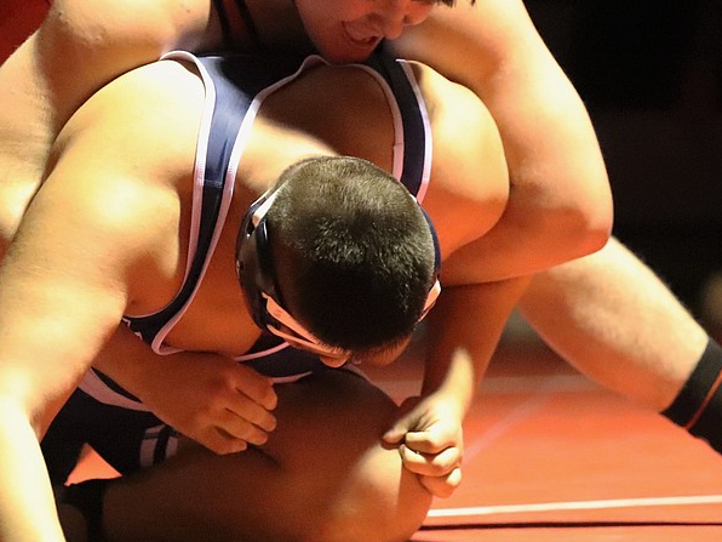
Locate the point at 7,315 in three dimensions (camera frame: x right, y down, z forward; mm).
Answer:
(-429, 55, 5092)

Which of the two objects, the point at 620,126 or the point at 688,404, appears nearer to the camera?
the point at 688,404

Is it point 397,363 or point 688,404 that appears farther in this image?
point 397,363

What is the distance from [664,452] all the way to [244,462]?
2.74 meters

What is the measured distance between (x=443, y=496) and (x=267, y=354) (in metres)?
0.32

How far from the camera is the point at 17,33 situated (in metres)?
6.68

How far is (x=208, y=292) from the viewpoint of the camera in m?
5.50

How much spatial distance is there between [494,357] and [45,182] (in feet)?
22.6

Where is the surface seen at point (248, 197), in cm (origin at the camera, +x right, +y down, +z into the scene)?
(-14, -9, 536)

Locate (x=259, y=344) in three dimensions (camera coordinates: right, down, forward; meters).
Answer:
(-0.14, 0.10, 5.77)

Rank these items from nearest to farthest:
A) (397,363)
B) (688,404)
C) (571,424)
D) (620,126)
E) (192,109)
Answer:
(192,109)
(688,404)
(571,424)
(397,363)
(620,126)

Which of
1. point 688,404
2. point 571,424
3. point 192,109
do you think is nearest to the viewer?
point 192,109

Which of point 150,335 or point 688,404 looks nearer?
point 150,335

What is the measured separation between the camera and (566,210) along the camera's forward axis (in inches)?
236

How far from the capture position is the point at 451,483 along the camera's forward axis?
223 inches

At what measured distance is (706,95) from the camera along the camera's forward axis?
15.4 metres

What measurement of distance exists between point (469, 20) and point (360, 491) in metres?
0.70

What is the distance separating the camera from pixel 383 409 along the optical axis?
19.7 feet

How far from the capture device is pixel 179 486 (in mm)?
5961

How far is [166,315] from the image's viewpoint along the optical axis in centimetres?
555

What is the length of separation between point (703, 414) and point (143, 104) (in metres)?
1.70

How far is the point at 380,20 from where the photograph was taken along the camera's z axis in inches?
224

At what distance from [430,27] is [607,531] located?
0.99m
